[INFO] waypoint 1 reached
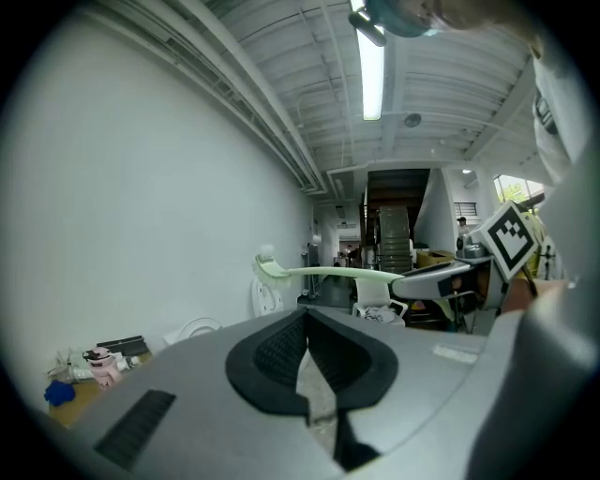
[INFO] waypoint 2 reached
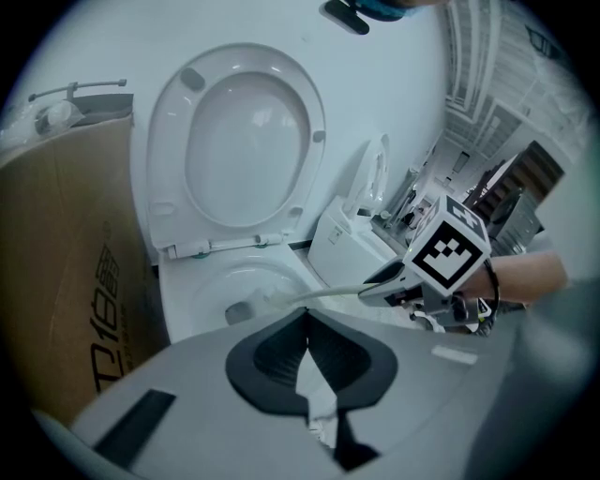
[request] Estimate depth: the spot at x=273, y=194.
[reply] 33 cm.
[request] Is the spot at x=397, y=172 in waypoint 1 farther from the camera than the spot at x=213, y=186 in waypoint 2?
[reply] Yes.
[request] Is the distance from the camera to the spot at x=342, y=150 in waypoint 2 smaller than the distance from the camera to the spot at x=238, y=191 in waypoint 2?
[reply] No.
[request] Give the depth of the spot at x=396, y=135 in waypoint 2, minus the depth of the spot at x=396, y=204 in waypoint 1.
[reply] -173 cm.
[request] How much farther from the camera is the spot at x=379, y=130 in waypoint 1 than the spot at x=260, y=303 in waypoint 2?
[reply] 115 cm.
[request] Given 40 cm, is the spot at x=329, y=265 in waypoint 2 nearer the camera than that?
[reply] No.
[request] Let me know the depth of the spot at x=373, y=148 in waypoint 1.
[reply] 196 cm.
